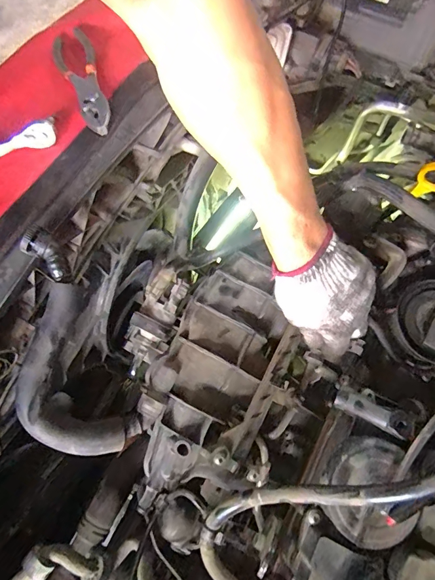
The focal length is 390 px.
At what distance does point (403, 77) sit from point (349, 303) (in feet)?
1.458

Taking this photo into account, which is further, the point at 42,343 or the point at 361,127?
the point at 361,127

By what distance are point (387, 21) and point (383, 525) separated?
0.645 meters

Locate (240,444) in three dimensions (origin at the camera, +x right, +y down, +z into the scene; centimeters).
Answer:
(2.4, 16.2, 40.4)

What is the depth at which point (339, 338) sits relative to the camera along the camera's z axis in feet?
1.259

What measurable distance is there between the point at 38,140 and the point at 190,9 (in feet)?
0.779

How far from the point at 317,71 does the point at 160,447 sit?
571 mm

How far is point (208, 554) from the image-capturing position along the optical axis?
0.367m

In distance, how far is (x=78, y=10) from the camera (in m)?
0.506

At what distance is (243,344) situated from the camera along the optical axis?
43.0cm

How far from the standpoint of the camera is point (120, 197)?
45.7 cm

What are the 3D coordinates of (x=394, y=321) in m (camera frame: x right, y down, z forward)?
(0.189, 0.033, 0.411)

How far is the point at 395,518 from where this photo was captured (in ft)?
1.053

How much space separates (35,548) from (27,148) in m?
0.421

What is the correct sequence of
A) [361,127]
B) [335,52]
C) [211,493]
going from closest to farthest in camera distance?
[211,493] < [335,52] < [361,127]

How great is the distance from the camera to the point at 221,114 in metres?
0.297

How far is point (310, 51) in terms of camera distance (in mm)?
560

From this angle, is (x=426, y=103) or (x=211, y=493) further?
(x=426, y=103)

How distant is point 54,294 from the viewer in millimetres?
359

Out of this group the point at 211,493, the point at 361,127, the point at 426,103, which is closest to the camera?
the point at 211,493

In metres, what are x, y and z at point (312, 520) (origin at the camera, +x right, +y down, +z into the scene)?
(0.087, 0.212, 0.355)

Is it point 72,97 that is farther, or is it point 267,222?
point 72,97

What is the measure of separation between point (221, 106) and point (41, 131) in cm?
22.7
